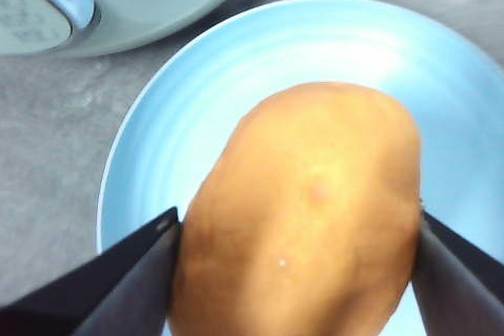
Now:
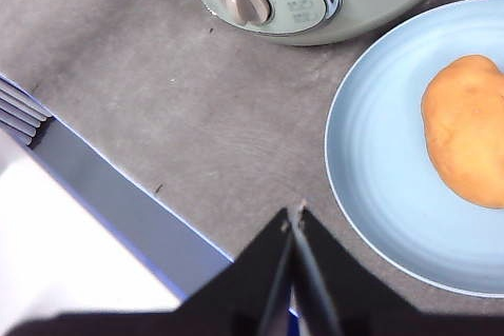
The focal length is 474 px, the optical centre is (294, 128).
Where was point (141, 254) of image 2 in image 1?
out of view
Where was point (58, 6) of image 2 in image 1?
out of view
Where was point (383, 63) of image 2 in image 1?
[184, 90]
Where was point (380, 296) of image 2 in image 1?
on the gripper
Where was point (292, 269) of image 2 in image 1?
on the gripper
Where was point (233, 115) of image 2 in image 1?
out of view
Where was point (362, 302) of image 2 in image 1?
on the gripper
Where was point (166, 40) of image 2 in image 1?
out of view
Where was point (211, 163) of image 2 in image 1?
out of view
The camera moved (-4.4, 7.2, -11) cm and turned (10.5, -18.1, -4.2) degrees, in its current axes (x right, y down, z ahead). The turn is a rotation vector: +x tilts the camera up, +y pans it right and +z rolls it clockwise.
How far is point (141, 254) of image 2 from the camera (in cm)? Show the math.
In image 1: out of view, so can't triangulate
Depth ≈ 37.8 cm
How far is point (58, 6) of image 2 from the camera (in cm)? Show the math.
In image 1: out of view, so can't triangulate
Depth ≈ 56.4 cm
